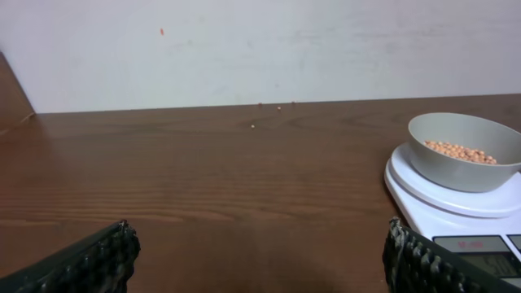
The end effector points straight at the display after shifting 20.8 cm right and 12.5 cm down.
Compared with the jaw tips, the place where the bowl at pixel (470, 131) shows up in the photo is higher.
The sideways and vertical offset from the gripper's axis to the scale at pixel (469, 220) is 21.3 cm right and 11.5 cm down.
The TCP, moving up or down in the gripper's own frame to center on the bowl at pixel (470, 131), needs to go 5.7 cm down.
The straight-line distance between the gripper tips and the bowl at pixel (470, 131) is 36.3 cm.
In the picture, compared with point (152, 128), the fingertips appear lower.
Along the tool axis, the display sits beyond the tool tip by 9.4 cm.
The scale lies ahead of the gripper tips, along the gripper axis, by 13.9 cm.
